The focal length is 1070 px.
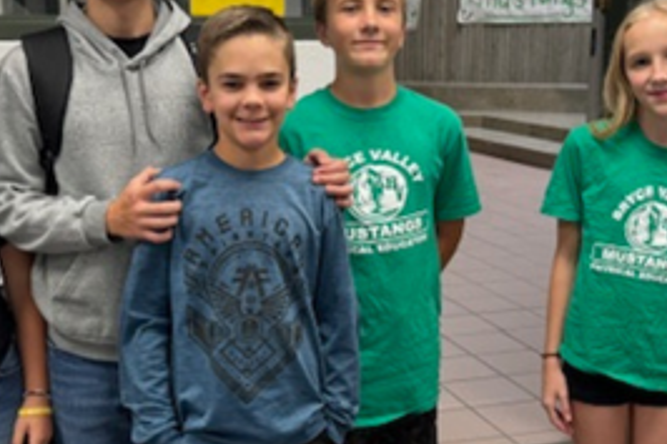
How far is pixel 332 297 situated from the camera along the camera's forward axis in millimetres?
1690

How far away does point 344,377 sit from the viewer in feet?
5.52

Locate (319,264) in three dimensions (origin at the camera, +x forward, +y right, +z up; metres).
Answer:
(1.68, -0.02, -0.07)

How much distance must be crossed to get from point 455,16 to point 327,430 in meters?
9.95

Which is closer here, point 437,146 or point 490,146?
point 437,146

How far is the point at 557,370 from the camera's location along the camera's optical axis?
6.62 ft

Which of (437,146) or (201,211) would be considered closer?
(201,211)

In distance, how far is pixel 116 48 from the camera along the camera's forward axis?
1671mm

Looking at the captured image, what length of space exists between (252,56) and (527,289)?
4.00 meters

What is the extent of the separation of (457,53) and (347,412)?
9951mm

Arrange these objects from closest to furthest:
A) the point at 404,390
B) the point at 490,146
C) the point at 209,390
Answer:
the point at 209,390 < the point at 404,390 < the point at 490,146

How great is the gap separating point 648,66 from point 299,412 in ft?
2.78

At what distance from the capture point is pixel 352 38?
1.79m

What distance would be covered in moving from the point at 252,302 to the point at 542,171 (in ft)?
24.9

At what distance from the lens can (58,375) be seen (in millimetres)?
1726

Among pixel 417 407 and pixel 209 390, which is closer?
pixel 209 390

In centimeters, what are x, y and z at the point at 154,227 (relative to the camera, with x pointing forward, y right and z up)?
(155, -26, -1)

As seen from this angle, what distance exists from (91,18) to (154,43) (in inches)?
4.2

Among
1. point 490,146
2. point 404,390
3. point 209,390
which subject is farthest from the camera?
point 490,146

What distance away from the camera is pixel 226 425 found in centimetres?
158

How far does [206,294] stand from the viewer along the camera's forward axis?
1.60 m

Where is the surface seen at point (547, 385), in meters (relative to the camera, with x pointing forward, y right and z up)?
(2.03, 0.41, -0.31)

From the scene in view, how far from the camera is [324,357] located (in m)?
1.68
